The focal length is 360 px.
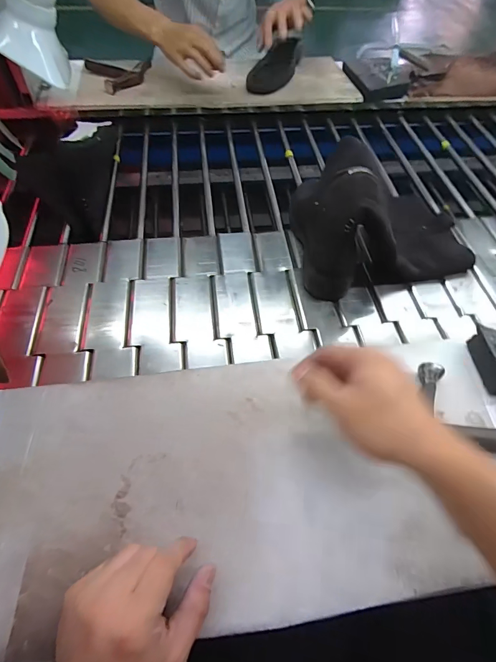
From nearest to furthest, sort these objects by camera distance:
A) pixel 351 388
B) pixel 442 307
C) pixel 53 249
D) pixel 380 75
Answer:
pixel 351 388, pixel 442 307, pixel 53 249, pixel 380 75

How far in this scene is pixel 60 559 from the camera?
328mm

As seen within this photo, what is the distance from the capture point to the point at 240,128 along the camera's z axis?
87.7 cm

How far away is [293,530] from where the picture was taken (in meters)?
0.350

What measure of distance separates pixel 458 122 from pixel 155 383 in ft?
3.320

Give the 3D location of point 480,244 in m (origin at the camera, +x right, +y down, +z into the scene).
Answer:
(0.428, -0.159, 0.671)

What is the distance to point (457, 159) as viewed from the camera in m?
0.842

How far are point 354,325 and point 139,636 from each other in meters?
0.442

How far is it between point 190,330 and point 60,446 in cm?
22.8

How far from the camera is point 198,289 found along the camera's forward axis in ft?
1.906

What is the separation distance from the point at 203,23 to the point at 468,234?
967 mm

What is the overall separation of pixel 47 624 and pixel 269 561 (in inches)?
7.58

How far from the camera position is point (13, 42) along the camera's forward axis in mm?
597

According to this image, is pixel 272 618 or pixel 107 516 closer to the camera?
pixel 272 618

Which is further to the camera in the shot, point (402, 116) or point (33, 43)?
point (402, 116)

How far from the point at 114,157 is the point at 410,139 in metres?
0.689

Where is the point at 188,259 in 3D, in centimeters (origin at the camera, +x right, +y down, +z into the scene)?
(-10.1, -12.1, 62.0)

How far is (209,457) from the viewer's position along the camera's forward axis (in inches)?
15.04

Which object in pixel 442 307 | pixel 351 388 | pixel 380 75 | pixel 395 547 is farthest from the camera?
pixel 380 75

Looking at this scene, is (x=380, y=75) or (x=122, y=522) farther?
(x=380, y=75)

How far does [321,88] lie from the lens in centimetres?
94.0

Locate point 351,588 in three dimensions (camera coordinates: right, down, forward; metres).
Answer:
(0.093, 0.231, 0.327)

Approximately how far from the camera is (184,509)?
0.351 metres
